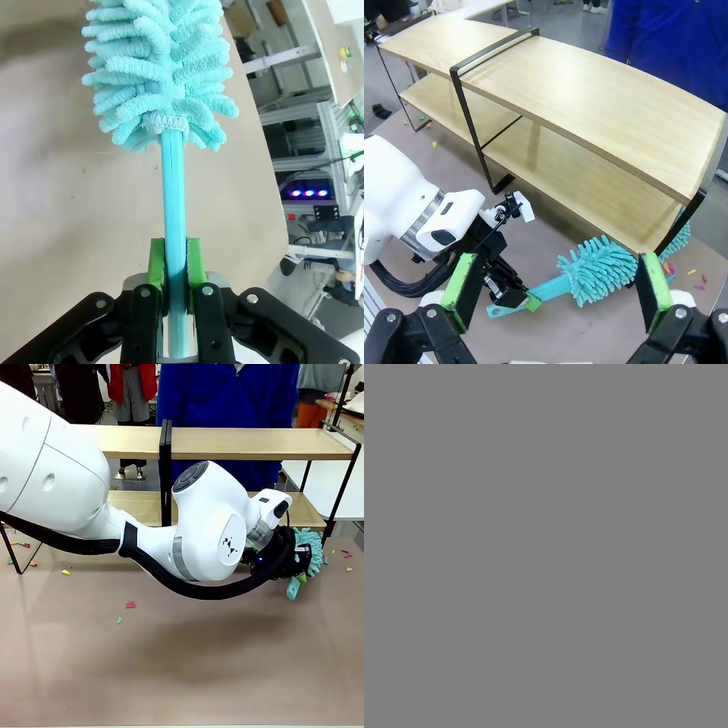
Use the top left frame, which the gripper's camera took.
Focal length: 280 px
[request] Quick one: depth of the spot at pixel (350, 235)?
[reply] Approximately 128.2cm.
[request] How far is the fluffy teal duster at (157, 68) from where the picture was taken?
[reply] Approximately 10.8cm.
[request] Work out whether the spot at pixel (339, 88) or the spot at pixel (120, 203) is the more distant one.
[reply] The spot at pixel (339, 88).
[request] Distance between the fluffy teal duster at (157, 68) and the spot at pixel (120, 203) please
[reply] Approximately 17.7cm.
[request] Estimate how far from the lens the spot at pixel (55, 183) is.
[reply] Approximately 22.2cm.
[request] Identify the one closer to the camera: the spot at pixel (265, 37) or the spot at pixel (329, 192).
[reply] The spot at pixel (329, 192).
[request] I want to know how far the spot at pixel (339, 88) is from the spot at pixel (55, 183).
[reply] Approximately 123.7cm.
